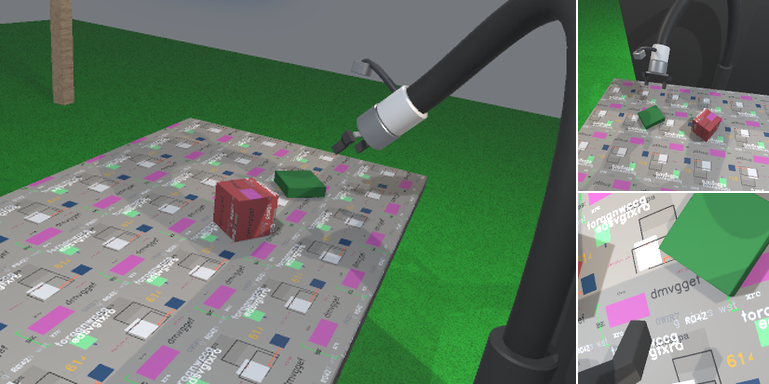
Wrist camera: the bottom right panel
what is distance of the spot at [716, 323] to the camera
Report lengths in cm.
Depth: 25.3 cm.

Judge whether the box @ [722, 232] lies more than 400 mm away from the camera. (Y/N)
N

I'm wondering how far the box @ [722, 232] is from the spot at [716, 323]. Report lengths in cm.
Roughly 8.5 cm in a straight line.

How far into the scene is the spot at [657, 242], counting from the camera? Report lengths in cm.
Its depth is about 28.3 cm.

